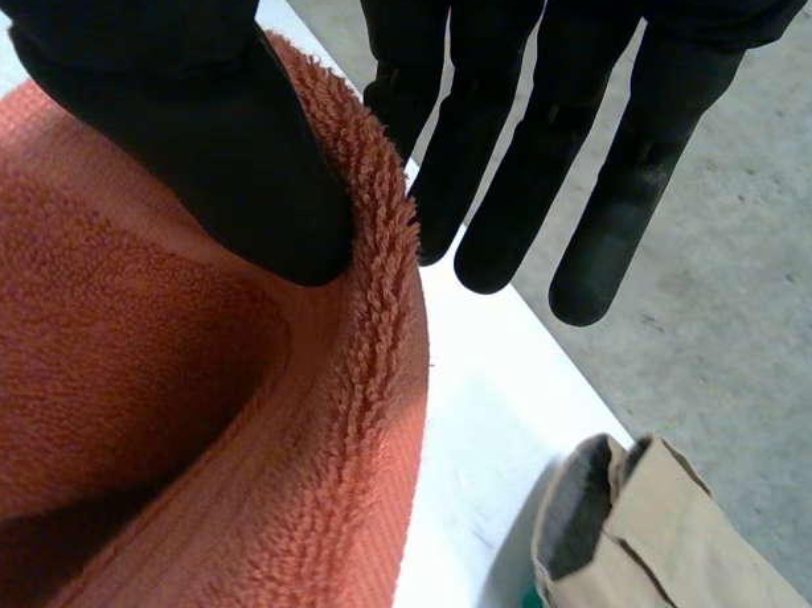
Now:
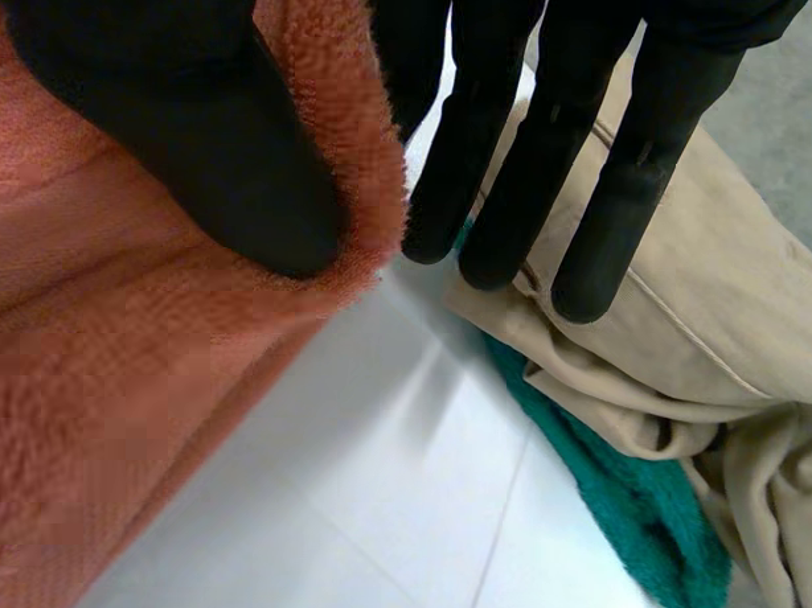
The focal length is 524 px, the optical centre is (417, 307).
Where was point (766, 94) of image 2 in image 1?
[770, 403]
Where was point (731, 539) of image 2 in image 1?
out of view
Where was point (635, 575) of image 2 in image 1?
out of view
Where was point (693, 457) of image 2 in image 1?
out of view
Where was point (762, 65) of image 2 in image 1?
[764, 380]
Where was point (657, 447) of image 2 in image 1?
out of view
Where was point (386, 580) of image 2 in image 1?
out of view
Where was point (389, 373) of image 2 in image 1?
out of view
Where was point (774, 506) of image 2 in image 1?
out of view
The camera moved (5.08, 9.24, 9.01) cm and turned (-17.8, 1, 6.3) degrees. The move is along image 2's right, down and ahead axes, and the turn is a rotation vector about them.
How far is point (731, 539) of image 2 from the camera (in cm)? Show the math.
In image 1: out of view, so can't triangulate
Depth by eye ≈ 19.6 cm
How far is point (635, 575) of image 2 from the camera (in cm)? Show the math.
In image 1: out of view, so can't triangulate
Depth by eye ≈ 21.8 cm
